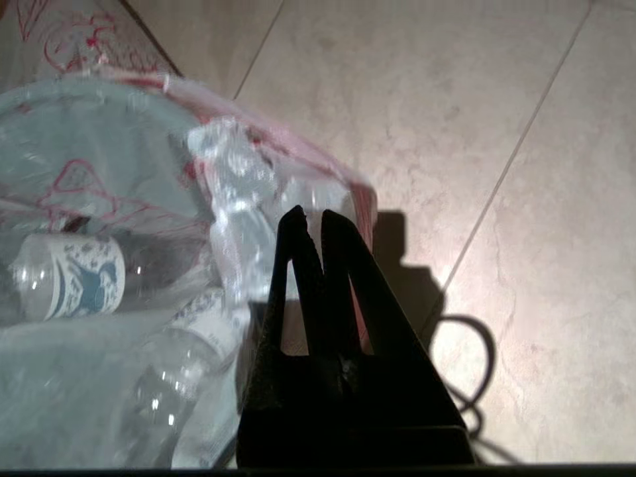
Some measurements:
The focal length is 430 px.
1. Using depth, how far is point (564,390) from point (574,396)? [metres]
0.009 meters or so.
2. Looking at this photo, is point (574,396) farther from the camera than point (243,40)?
No
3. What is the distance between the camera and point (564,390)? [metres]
I'd say 0.416 meters.
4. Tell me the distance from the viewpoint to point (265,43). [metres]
I'd say 0.500 meters.
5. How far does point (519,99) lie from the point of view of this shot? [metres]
Point (519,99) sits about 0.455 meters away.
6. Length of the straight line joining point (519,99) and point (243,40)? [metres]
The distance is about 0.315 meters.
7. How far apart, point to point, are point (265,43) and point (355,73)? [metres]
approx 0.115 meters
